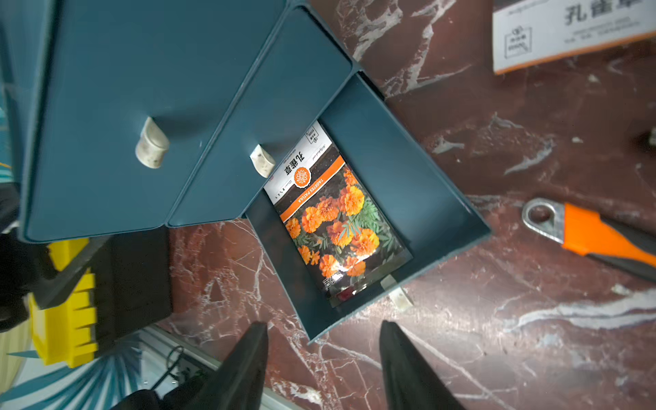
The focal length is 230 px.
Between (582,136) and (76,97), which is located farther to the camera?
(582,136)

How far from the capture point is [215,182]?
18.8cm

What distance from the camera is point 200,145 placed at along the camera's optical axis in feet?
0.496

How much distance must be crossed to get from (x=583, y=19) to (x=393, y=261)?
0.213 metres

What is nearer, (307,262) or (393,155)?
(393,155)

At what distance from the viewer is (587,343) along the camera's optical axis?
0.551 feet

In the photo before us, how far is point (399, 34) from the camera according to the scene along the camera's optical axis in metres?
0.235

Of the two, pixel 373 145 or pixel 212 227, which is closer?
pixel 373 145

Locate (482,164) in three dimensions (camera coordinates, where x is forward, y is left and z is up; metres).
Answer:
(0.200, -0.139, 0.030)

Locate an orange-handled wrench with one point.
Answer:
(596, 238)

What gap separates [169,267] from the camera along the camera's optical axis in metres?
0.511

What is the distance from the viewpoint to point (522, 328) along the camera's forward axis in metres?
0.188

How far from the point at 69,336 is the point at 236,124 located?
0.479 m

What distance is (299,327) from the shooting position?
31.6cm

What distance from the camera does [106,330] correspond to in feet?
1.309

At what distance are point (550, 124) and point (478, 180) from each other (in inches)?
2.36

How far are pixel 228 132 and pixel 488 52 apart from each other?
0.727 ft

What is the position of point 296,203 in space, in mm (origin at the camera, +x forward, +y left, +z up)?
(294, 33, -2)
